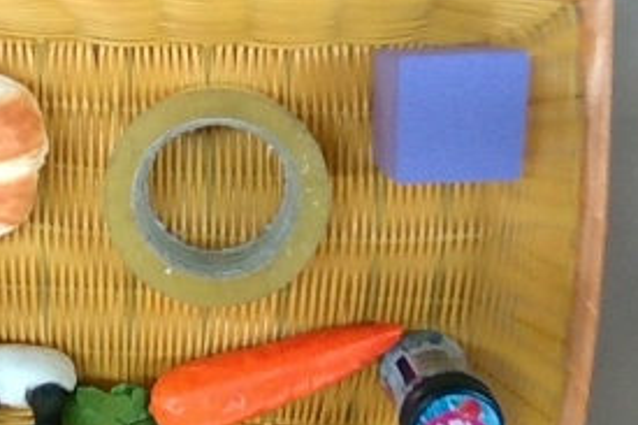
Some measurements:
Which side of the purple cube at (446,105) would you tap to send it away from the middle of the picture, right or left?
=> left
If the gripper were directly over the purple cube at (446,105) but should be over the tape, which way should it shift to correct the error, right or left?
=> left
With the gripper at the image centre, which of its sides is less likely to bump the basket at (488,263), left or right?
=> left
Between saying the basket at (488,263) is on the photo's right and saying it is on the photo's left, which is accurate, the second or the first?
=> the first
If the tape and the basket at (488,263) were moved into a crowded drawer, which would need the larger clear patch, the tape or the basket at (488,263)?
=> the basket
